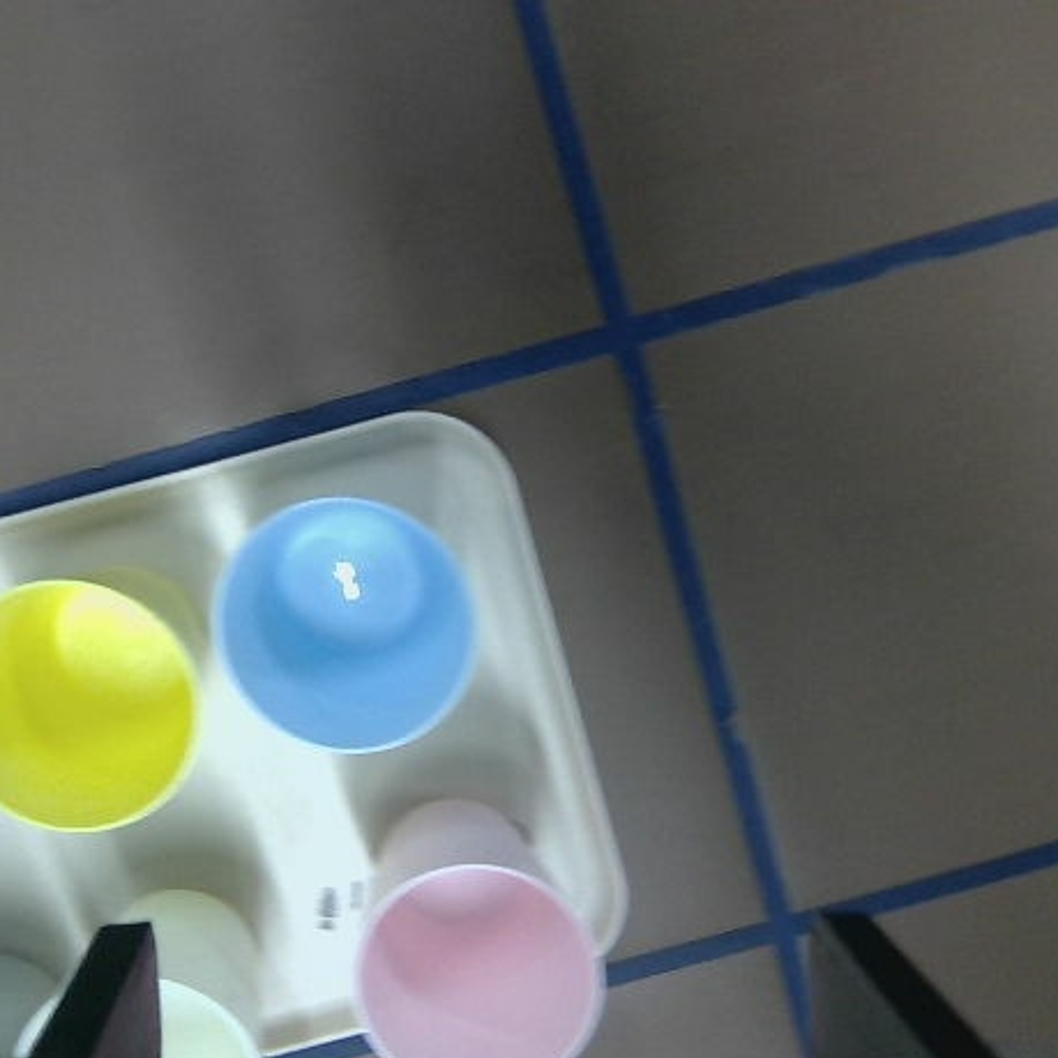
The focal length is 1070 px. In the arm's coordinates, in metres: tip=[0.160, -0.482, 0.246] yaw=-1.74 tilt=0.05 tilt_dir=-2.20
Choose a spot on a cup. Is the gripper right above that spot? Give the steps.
Cup: pixel (482, 985)
Going straight down, the gripper lands at: (407, 652)
Error right in the picture ≈ 0.021 m
Error up in the picture ≈ -0.107 m
Picture right, in the arm's axes = (cos(yaw), sin(yaw)) = (cos(-1.74), sin(-1.74)) = (-0.168, -0.986)
Picture up, in the arm's axes = (-sin(yaw), cos(yaw)) = (0.986, -0.168)
Move = error right × picture right + error up × picture up = 0.021 × (-0.168, -0.986) + (-0.107) × (0.986, -0.168) = (-0.109, -0.003) m
New position = tip + move = (0.160, -0.482) + (-0.109, -0.003) = (0.051, -0.485) m
Distance to move = √((-0.109)² + (-0.003)²) = 0.109 m
Lined up (within 0.02 m)? 0.109 ≥ 0.02, so no
